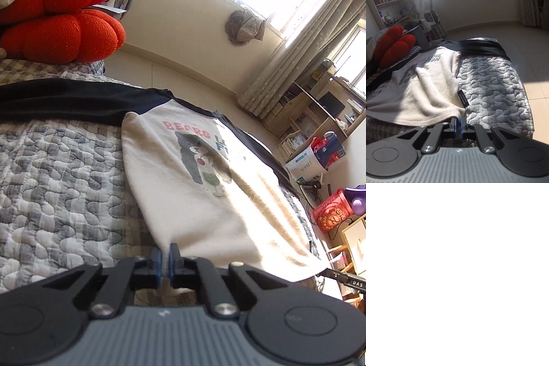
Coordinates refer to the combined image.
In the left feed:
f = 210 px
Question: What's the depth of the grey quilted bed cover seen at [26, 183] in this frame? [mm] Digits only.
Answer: 173

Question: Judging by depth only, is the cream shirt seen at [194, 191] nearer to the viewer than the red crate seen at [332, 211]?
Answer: yes

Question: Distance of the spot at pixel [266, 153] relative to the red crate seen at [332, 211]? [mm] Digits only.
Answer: 1323

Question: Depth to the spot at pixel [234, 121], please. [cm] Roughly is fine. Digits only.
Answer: 188

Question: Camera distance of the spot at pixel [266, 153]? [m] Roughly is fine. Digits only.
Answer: 0.55

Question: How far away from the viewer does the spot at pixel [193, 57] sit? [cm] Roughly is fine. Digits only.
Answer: 199

